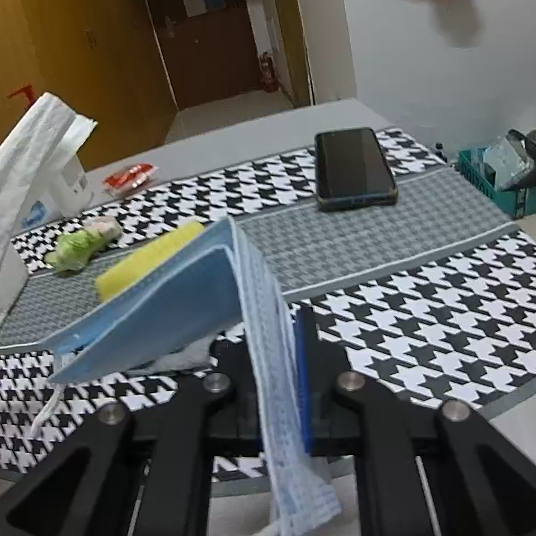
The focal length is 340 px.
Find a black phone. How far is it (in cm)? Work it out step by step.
Location: (353, 175)
Edges: (316, 173), (387, 164)
Apparent size = sqrt((387 - 316)^2 + (173 - 164)^2) = 72 px
True size: about 7.4 cm
Distance = focal length * true size / apparent size = 340 * 7.4 / 72 = 34.9 cm
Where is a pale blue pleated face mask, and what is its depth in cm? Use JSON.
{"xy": [189, 299], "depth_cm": 11.0}
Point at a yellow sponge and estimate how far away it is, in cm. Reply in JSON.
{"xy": [142, 261], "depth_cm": 28.0}
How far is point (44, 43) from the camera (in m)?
1.106
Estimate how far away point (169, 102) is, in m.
3.420
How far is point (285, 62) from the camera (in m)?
2.696
